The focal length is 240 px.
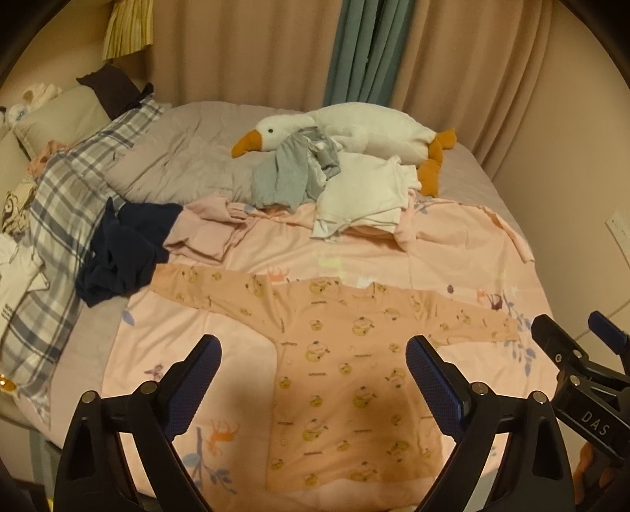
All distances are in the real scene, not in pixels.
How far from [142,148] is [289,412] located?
86.6 centimetres

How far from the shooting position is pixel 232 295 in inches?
18.09

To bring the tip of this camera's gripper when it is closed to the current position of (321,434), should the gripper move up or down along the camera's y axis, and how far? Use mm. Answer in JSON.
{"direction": "down", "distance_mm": 240}

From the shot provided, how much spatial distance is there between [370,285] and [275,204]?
306 millimetres

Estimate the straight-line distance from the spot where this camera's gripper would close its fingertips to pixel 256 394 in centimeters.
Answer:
29.9

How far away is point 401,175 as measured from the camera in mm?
569

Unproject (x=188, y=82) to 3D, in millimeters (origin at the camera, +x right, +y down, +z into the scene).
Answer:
(-695, -1028, 922)

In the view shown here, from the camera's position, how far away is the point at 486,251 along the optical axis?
0.652 meters

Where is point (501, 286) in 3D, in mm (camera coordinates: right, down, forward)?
(599, 70, 577)

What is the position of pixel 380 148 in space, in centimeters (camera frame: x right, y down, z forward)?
(29.0, -48.3, 88.7)

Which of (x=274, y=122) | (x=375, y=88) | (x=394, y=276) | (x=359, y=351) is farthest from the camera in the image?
(x=375, y=88)

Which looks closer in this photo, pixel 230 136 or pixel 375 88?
pixel 230 136

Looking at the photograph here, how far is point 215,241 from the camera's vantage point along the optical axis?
1.629 feet

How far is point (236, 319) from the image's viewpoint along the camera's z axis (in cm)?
43.0

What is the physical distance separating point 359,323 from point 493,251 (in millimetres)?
607

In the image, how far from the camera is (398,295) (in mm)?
503

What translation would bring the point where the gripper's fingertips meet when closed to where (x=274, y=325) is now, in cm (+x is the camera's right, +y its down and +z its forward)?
(-6.9, 7.8, 30.3)

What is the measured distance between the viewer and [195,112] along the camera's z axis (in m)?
0.887

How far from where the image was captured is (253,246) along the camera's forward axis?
54.9 centimetres

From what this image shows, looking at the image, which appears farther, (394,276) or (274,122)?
(274,122)

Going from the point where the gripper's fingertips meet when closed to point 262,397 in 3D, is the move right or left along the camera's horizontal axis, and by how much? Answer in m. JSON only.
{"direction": "left", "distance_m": 0.081}

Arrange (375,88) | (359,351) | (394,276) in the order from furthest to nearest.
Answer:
(375,88)
(394,276)
(359,351)

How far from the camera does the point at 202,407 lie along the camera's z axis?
31.8 centimetres

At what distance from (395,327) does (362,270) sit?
0.506 feet

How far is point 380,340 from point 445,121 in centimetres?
160.7

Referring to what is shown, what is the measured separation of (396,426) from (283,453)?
0.648ft

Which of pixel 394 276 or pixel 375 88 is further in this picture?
pixel 375 88
